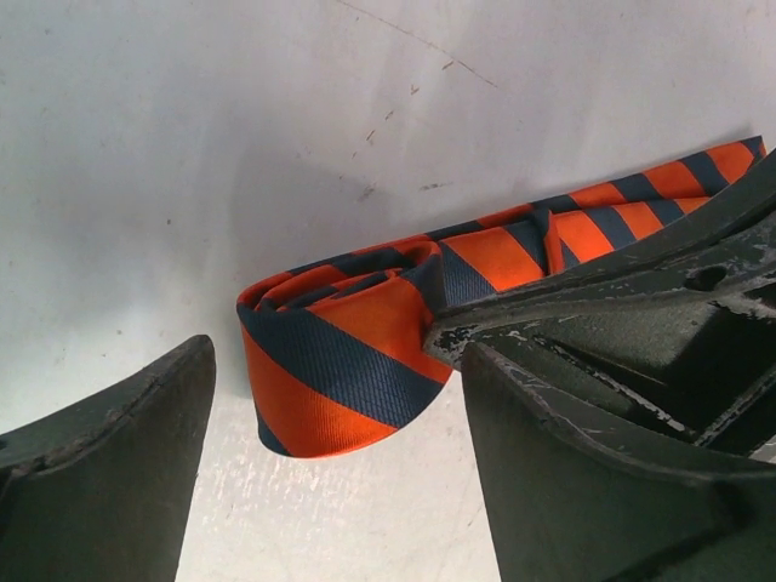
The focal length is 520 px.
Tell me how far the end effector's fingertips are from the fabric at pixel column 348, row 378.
around 9 mm
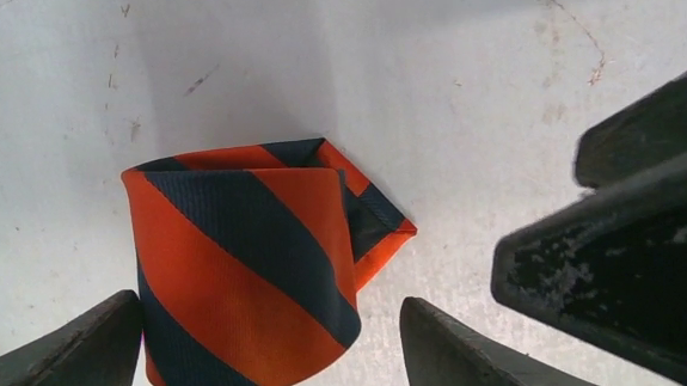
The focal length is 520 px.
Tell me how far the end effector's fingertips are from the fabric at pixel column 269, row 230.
around 29 mm
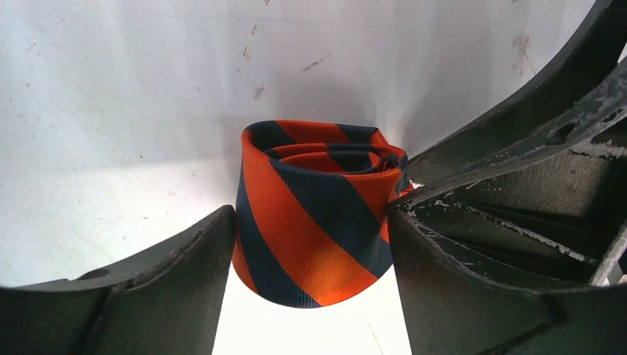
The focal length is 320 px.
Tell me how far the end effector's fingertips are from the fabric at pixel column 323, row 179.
around 35 mm
